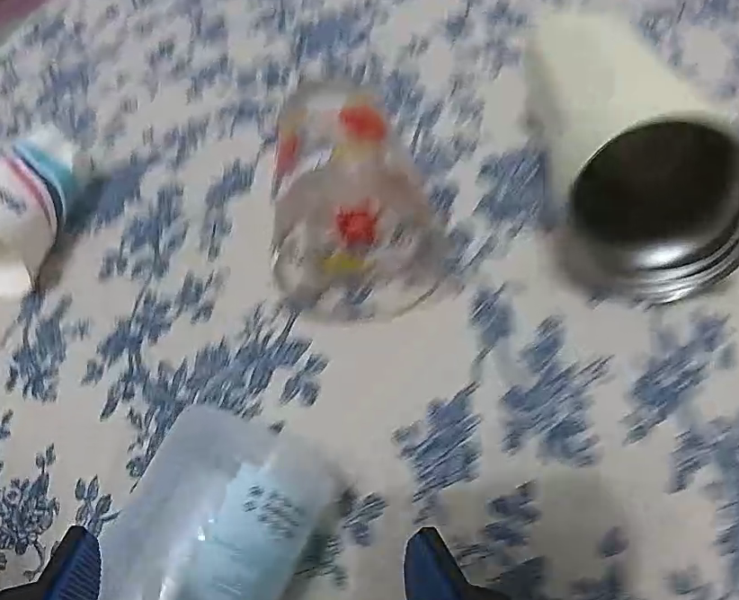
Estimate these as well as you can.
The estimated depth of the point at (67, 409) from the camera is 21.6 cm.
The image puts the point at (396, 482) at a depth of 18.6 cm.
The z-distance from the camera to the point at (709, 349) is 20.4 cm.
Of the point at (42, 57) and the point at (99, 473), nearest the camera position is the point at (99, 473).
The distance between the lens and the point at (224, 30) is 41.1 cm.
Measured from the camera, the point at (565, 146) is 19.1 cm away.
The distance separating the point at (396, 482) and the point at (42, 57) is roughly 55.3 cm.
